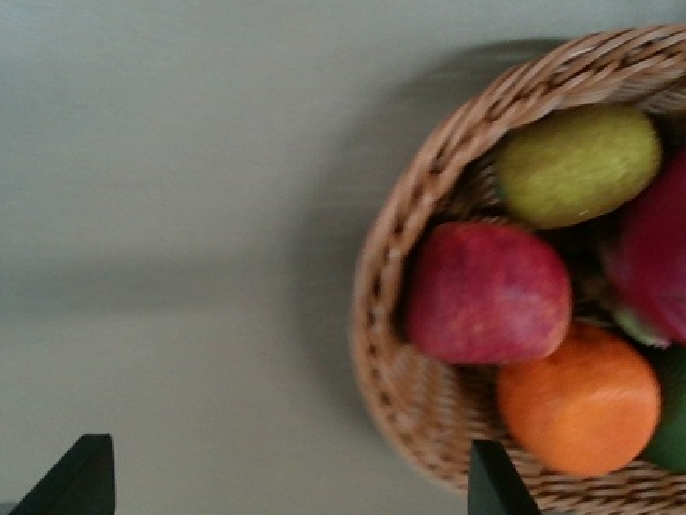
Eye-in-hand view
Prompt: Teleop here, how wide is the yellow-green fruit at (568,168) so I can set the jaws?
Response: 45 mm

Prompt: Estimate the camera's range to the yellow-green fruit at (568,168).
Response: 238 mm

